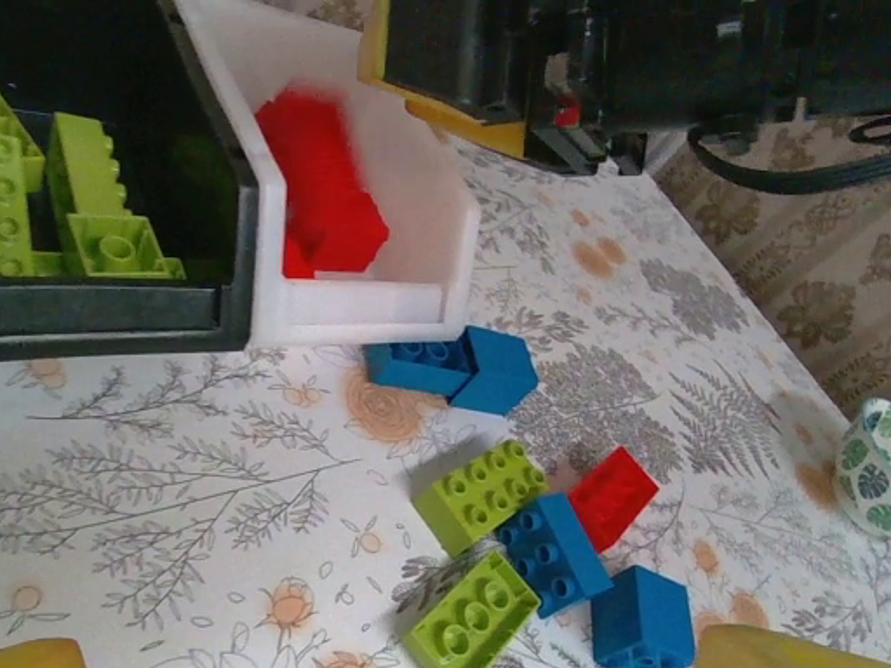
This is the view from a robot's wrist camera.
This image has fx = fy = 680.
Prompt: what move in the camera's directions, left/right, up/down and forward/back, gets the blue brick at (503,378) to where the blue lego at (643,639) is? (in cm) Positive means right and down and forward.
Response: (4.9, 11.5, -5.9)

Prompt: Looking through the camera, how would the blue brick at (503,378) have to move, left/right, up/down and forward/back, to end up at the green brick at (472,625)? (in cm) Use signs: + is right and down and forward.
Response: (-2.5, 10.6, -6.7)

